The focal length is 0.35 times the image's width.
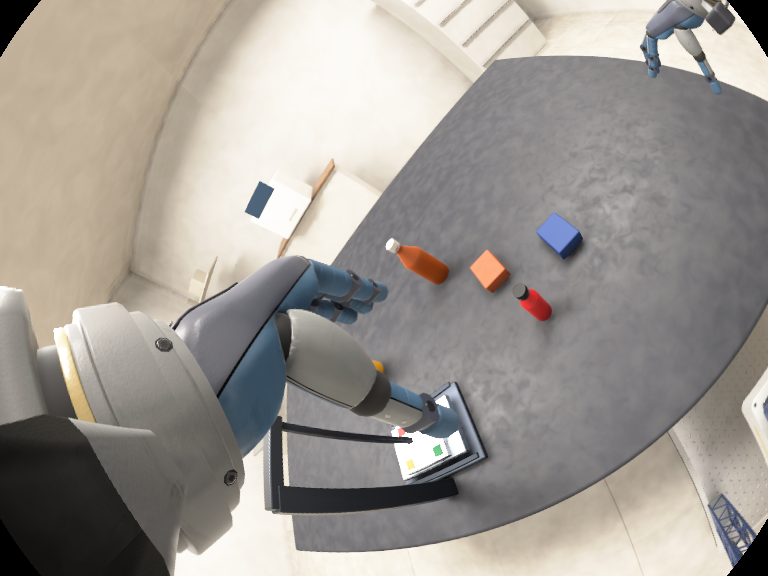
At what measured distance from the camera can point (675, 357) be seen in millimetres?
212

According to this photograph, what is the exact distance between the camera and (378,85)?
2.527 meters

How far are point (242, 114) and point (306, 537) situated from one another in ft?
12.060

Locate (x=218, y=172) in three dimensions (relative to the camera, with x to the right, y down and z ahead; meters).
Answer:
(-2.074, -1.448, 2.728)

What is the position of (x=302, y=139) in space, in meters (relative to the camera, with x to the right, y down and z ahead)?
(-0.966, -1.760, 2.768)

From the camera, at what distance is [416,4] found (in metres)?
1.436

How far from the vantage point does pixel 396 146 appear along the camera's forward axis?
3.056 metres

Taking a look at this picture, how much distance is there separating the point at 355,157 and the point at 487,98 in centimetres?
247.9

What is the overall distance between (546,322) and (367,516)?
2.159 feet

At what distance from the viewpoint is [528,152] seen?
0.595 m

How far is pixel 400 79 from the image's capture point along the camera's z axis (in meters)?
2.516

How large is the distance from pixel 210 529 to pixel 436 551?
1.713 metres

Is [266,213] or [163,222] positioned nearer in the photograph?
[266,213]

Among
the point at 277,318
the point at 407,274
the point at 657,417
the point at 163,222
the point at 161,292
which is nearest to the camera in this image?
the point at 277,318

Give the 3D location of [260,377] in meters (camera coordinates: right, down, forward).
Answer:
(-0.031, 0.022, 0.060)

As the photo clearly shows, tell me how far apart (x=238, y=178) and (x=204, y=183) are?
0.492 metres

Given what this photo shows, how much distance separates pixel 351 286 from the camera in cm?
14.8

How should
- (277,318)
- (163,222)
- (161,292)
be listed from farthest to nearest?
1. (161,292)
2. (163,222)
3. (277,318)

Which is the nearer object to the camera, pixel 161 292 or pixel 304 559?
pixel 304 559

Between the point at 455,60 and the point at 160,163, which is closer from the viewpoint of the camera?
the point at 455,60

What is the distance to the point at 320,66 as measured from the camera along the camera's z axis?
2.254 m

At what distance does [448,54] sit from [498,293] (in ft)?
9.581

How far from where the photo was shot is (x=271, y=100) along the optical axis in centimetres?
237.9
